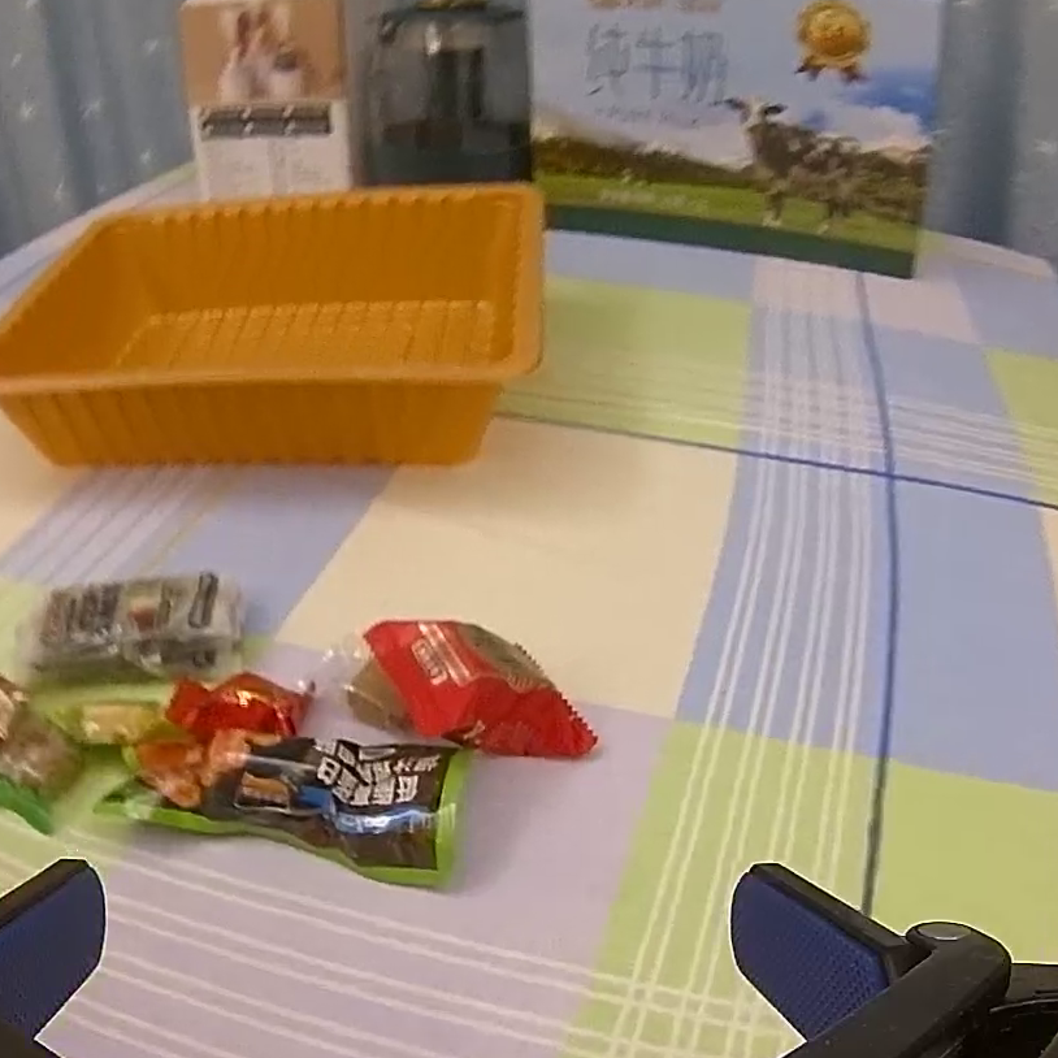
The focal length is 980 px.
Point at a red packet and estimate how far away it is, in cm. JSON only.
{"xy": [472, 688], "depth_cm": 28.0}
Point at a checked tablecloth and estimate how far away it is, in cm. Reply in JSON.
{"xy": [875, 571], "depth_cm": 36.5}
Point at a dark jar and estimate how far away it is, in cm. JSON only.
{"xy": [446, 90], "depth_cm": 61.2}
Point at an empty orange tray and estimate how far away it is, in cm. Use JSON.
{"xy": [264, 324], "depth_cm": 55.0}
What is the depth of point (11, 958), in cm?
9.7
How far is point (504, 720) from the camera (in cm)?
29.3
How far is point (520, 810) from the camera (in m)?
0.295
